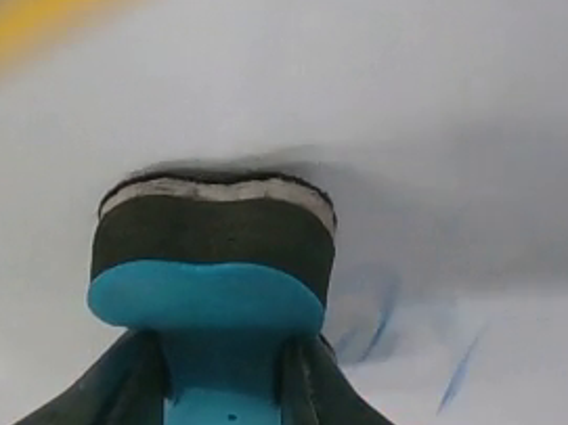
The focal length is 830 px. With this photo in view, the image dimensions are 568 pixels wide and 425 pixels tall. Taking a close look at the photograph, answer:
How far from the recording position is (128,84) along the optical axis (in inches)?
7.31

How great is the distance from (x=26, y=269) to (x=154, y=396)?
0.092 m

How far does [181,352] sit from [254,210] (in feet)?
0.087

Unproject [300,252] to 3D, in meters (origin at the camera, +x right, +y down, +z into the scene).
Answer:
(0.002, 0.006, 0.122)

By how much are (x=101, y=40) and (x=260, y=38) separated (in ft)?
0.117

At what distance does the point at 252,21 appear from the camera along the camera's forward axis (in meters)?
0.185

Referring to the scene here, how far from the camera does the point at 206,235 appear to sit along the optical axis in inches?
4.77

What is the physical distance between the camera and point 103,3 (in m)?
0.182

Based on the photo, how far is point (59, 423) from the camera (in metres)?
0.095

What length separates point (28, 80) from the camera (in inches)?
7.32

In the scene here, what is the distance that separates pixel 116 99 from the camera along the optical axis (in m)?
0.187

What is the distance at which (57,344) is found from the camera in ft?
0.733

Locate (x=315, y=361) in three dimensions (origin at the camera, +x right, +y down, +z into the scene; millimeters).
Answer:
(5, 22, 121)

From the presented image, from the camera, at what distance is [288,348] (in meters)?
0.131

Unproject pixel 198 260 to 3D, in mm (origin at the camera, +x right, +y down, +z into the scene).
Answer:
(-12, 7, 118)
